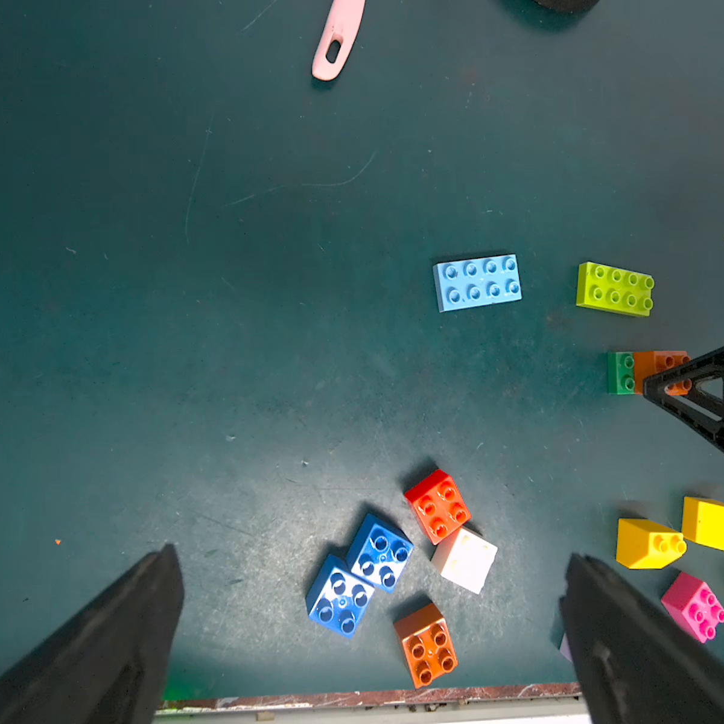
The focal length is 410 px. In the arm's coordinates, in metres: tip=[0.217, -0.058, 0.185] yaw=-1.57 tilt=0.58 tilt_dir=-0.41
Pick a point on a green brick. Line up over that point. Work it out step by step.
Green brick: pixel (610, 290)
Going straight down, the gripper lands at: (306, 450)
Gap right in the image ≈ 0.230 m
Gap up in the image ≈ 0.106 m
Image right, in the arm's axes = (cos(yaw), sin(yaw)) = (cos(-1.57), sin(-1.57)) = (0.001, -1.000)
Image up, in the arm's axes = (-sin(yaw), cos(yaw)) = (1.000, 0.001)
Move = gap right * image right + gap up * image up = 0.230 * (0.001, -1.000) + 0.106 * (1.000, 0.001) = (0.106, -0.230) m
Goal = tip + move = (0.217, -0.058) + (0.106, -0.230) = (0.323, -0.288) m
Distance to move = sqrt(0.106^2 + (-0.230)^2) = 0.253 m
Lined up already (within 0.02 m)? 0.253 >= 0.02, so no
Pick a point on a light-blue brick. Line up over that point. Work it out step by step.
Light-blue brick: pixel (473, 282)
Going straight down, the gripper lands at: (306, 450)
Gap right in the image ≈ 0.116 m
Gap up in the image ≈ 0.107 m
Image right, in the arm's axes = (cos(yaw), sin(yaw)) = (cos(-1.57), sin(-1.57)) = (0.001, -1.000)
Image up, in the arm's axes = (-sin(yaw), cos(yaw)) = (1.000, 0.001)
Move = gap right * image right + gap up * image up = 0.116 * (0.001, -1.000) + 0.107 * (1.000, 0.001) = (0.107, -0.116) m
Goal = tip + move = (0.217, -0.058) + (0.107, -0.116) = (0.324, -0.174) m
Distance to move = sqrt(0.107^2 + (-0.116)^2) = 0.158 m
Lined up already (within 0.02 m)? 0.158 >= 0.02, so no
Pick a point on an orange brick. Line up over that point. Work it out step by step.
Orange brick: pixel (425, 639)
Going straight down, the gripper lands at: (306, 450)
Gap right in the image ≈ 0.076 m
Gap up in the image ≈ -0.115 m
Image right, in the arm's axes = (cos(yaw), sin(yaw)) = (cos(-1.57), sin(-1.57)) = (0.001, -1.000)
Image up, in the arm's axes = (-sin(yaw), cos(yaw)) = (1.000, 0.001)
Move = gap right * image right + gap up * image up = 0.076 * (0.001, -1.000) + (-0.115) * (1.000, 0.001) = (-0.115, -0.076) m
Goal = tip + move = (0.217, -0.058) + (-0.115, -0.076) = (0.102, -0.134) m
Distance to move = sqrt((-0.115)^2 + (-0.076)^2) = 0.138 m
Lined up already (within 0.02 m)? 0.138 >= 0.02, so no
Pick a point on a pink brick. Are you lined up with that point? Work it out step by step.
Pink brick: pixel (691, 604)
Going straight down, the gripper lands at: (306, 450)
Gap right in the image ≈ 0.295 m
Gap up in the image ≈ -0.122 m
Image right, in the arm's axes = (cos(yaw), sin(yaw)) = (cos(-1.57), sin(-1.57)) = (0.001, -1.000)
Image up, in the arm's axes = (-sin(yaw), cos(yaw)) = (1.000, 0.001)
Move = gap right * image right + gap up * image up = 0.295 * (0.001, -1.000) + (-0.122) * (1.000, 0.001) = (-0.122, -0.295) m
Goal = tip + move = (0.217, -0.058) + (-0.122, -0.295) = (0.095, -0.353) m
Distance to move = sqrt((-0.122)^2 + (-0.295)^2) = 0.319 m
Lined up (within 0.02 m)? 0.319 >= 0.02, so no
